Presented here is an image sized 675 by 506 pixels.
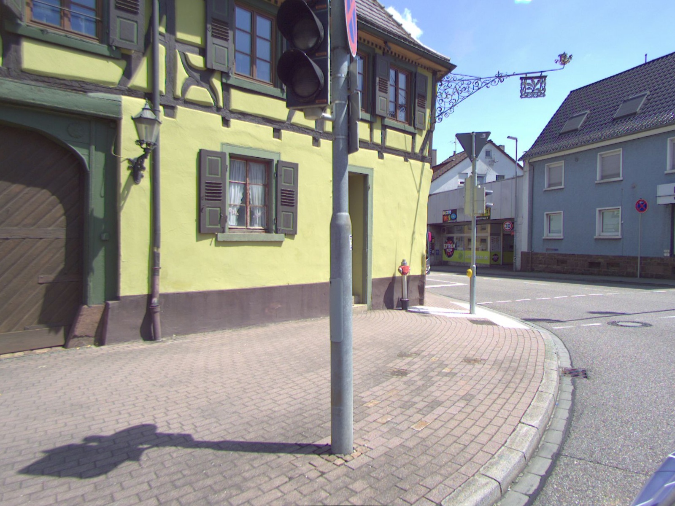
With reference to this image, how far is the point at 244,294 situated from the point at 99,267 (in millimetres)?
2376

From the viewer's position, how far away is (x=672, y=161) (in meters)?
17.6

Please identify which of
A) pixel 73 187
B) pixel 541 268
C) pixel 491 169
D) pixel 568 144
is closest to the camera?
pixel 73 187

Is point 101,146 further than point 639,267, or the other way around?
point 639,267

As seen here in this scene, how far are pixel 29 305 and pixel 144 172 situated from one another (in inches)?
95.4

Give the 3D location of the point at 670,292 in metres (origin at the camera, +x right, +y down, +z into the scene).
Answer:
(10.82, 1.22, 13.42)

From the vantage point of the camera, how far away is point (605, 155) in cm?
2066

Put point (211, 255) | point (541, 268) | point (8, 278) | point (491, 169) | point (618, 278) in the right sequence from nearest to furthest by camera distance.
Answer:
point (8, 278), point (211, 255), point (618, 278), point (541, 268), point (491, 169)

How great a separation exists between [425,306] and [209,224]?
5837mm

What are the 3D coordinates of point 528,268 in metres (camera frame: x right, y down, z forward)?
(11.56, 0.90, 25.09)

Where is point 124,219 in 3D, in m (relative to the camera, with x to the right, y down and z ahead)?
(-3.23, -0.50, 6.43)

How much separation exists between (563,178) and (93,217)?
76.9 ft

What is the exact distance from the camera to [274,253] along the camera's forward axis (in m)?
8.19

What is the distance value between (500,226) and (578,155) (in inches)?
378

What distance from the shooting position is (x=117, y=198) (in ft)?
21.2

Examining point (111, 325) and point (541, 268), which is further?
point (541, 268)

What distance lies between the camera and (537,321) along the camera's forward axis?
29.8ft

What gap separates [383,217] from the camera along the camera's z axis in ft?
33.3

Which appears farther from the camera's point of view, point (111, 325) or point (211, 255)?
point (211, 255)

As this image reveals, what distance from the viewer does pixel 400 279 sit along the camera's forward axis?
1057cm

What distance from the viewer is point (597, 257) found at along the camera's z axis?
21.0m

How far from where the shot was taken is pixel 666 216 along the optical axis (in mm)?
17853

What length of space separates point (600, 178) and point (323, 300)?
1850 centimetres
